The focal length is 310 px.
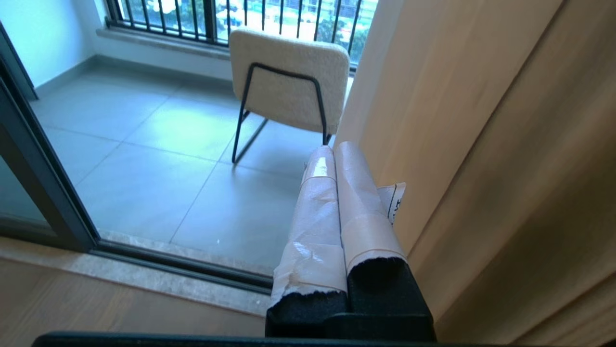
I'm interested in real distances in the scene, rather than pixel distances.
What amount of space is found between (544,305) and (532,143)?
0.290 meters

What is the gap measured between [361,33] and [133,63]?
179.0cm

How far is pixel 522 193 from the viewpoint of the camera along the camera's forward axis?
1.289 ft

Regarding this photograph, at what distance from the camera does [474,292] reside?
517mm

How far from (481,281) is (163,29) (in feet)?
8.619

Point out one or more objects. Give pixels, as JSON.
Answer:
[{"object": "hanging fabric", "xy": [481, 145]}]

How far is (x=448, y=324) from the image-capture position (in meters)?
0.597

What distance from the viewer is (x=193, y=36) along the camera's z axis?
7.658 feet

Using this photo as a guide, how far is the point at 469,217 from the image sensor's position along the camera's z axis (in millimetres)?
463

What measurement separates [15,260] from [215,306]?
815 mm

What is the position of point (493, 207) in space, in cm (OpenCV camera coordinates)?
(26.1, 4.3, 42.9)

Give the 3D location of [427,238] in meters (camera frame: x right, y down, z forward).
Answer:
(0.212, 0.109, 0.544)

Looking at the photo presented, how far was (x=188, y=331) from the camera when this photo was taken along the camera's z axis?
1.127m

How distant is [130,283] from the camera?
120.9 centimetres

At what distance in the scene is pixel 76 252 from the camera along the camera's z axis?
126.5 centimetres
